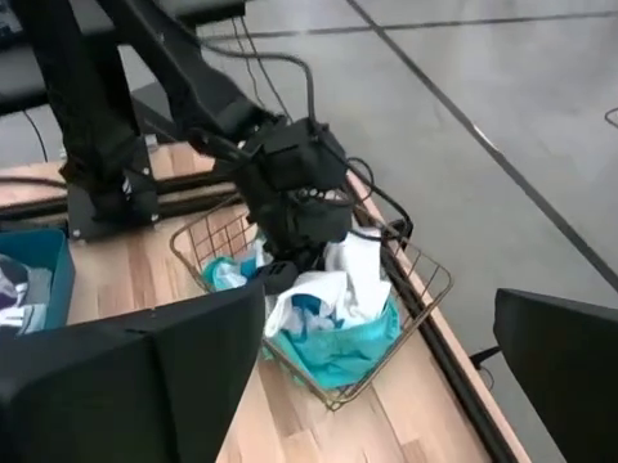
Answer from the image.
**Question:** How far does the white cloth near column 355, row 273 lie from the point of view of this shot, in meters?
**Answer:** 0.473

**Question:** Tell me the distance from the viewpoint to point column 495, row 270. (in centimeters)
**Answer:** 172.8

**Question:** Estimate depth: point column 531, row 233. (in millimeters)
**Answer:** 1886

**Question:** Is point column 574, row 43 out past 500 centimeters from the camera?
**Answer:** no

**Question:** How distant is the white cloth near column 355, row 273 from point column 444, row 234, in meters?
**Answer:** 1.478

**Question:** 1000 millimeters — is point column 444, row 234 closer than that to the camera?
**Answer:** no

